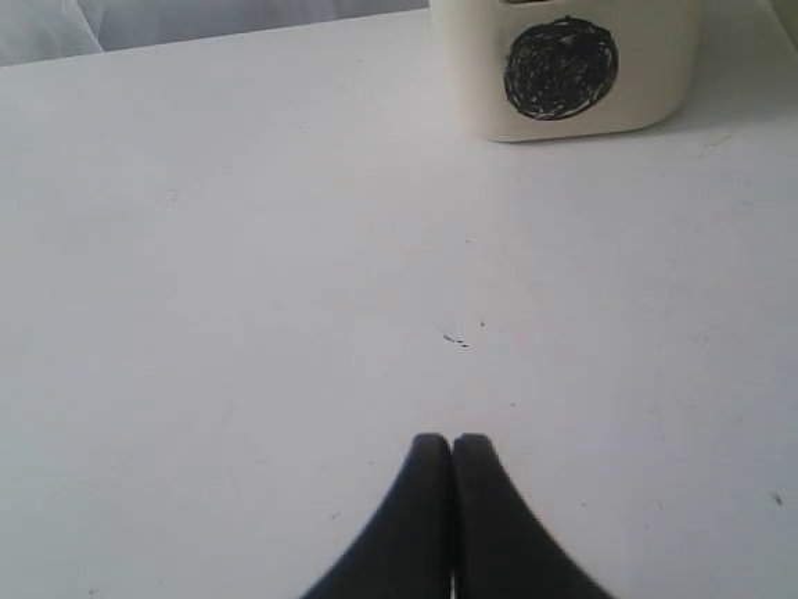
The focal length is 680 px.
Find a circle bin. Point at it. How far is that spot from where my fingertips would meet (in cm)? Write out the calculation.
Where the fingertips would meet: pixel (450, 483), depth ≈ 12.0 cm
Circle bin: pixel (561, 70), depth ≈ 38.9 cm
Forward = object depth − fingertip depth = 38.9 − 12.0 = 26.9 cm
Right of the fingertips ≈ 6.7 cm
Down from the fingertips ≈ -16.3 cm
Straight-line distance = √(forward² + right² + down²) = √(26.9² + 6.7² + (-16.3)²) = 32.2 cm
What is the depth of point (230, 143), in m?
0.515
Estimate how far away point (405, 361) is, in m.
0.318
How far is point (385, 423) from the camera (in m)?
0.291
